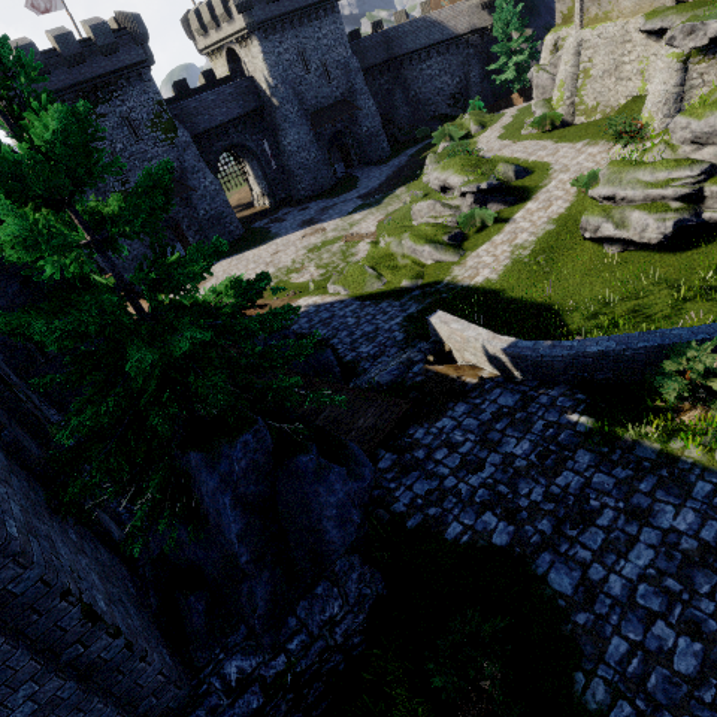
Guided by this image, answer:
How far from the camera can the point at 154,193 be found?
694 centimetres

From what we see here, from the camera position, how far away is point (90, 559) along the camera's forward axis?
21.8ft

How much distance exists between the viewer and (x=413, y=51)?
51.0 meters

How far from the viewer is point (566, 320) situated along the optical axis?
15147 millimetres

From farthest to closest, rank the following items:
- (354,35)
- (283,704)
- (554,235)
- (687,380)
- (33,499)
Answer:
1. (354,35)
2. (554,235)
3. (687,380)
4. (283,704)
5. (33,499)

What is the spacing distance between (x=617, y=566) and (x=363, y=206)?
3477 cm

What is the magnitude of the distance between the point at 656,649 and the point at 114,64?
44.0 meters

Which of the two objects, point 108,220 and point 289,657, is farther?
point 108,220

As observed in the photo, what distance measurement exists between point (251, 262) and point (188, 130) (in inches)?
633

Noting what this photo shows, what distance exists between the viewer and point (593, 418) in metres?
9.08

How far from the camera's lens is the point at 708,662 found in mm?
5986

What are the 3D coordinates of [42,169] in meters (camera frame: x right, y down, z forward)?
(-4.05, -2.42, 6.25)

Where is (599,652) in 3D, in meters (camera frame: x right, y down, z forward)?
(3.38, 4.11, 6.51)

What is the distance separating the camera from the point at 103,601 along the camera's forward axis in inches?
227

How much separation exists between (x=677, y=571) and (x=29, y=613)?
26.7 ft

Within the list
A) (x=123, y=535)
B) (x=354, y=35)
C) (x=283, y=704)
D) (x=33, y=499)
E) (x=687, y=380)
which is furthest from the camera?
(x=354, y=35)

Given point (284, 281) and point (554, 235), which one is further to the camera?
point (284, 281)

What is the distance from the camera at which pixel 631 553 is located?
7090mm

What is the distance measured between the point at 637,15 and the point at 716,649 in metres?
31.0

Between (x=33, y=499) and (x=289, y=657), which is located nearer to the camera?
(x=33, y=499)

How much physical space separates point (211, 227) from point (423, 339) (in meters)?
31.8

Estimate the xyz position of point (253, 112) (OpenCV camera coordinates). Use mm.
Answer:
(-9904, -23128, 46046)

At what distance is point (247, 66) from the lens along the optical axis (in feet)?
147
